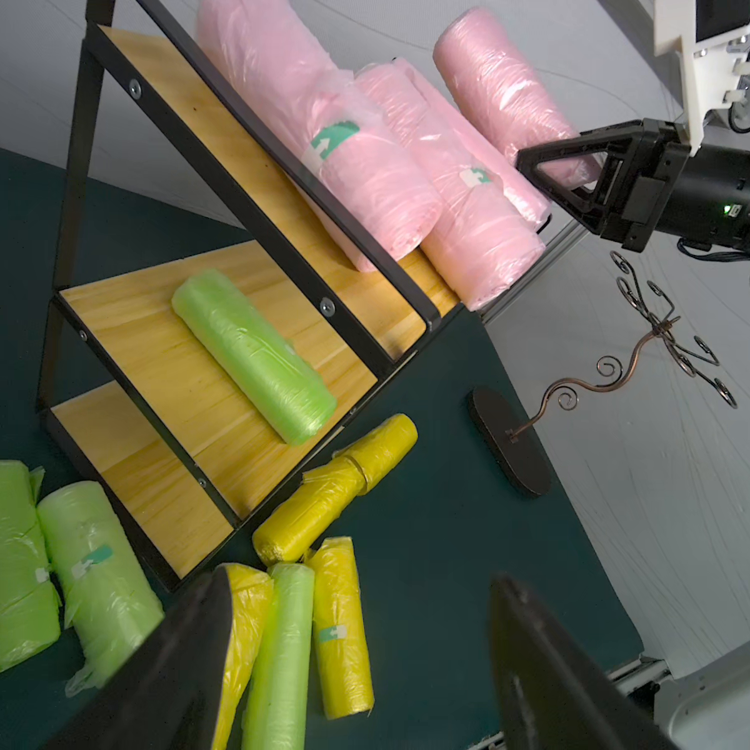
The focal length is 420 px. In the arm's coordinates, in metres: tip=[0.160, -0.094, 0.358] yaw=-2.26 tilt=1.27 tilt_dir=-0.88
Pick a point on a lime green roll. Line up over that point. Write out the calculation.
Lime green roll: pixel (253, 352)
Where the gripper would land: (118, 725)
Offset right in the image ≈ -0.008 m (measured parallel to the ground, though from here the point appears right of the landing spot)
Offset up in the image ≈ 0.187 m
Image right, in the arm's axes = (cos(yaw), sin(yaw)) = (cos(-2.26), sin(-2.26)) = (-0.636, -0.772)
Image up, in the arm's axes = (-sin(yaw), cos(yaw)) = (0.772, -0.636)
Move = offset right × image right + offset up × image up = -0.008 × (-0.636, -0.772) + 0.187 × (0.772, -0.636) = (0.149, -0.113) m
Target = tip + move = (0.160, -0.094) + (0.149, -0.113) = (0.309, -0.207) m
Distance to move = √(0.149² + (-0.113)²) = 0.187 m
Already lined up (within 0.02 m)? 0.187 ≥ 0.02, so no
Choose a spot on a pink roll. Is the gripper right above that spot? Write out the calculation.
Pink roll: pixel (490, 79)
Where the gripper would land: (118, 725)
Offset right in the image ≈ 0.069 m
Offset up in the image ≈ 0.307 m
Image right, in the arm's axes = (cos(yaw), sin(yaw)) = (cos(-2.26), sin(-2.26)) = (-0.636, -0.772)
Image up, in the arm's axes = (-sin(yaw), cos(yaw)) = (0.772, -0.636)
Move = offset right × image right + offset up × image up = 0.069 × (-0.636, -0.772) + 0.307 × (0.772, -0.636) = (0.193, -0.249) m
Target = tip + move = (0.160, -0.094) + (0.193, -0.249) = (0.353, -0.343) m
Distance to move = √(0.193² + (-0.249)²) = 0.315 m
Lined up (within 0.02 m)? 0.315 ≥ 0.02, so no
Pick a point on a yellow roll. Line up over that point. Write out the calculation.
Yellow roll: pixel (340, 644)
Where the gripper would land: (118, 725)
Offset right in the image ≈ 0.165 m
Offset up in the image ≈ 0.058 m
Image right, in the arm's axes = (cos(yaw), sin(yaw)) = (cos(-2.26), sin(-2.26)) = (-0.636, -0.772)
Image up, in the arm's axes = (-sin(yaw), cos(yaw)) = (0.772, -0.636)
Move = offset right × image right + offset up × image up = 0.165 × (-0.636, -0.772) + 0.058 × (0.772, -0.636) = (-0.060, -0.164) m
Target = tip + move = (0.160, -0.094) + (-0.060, -0.164) = (0.100, -0.258) m
Distance to move = √((-0.060)² + (-0.164)²) = 0.175 m
Already lined up (within 0.02 m)? 0.175 ≥ 0.02, so no
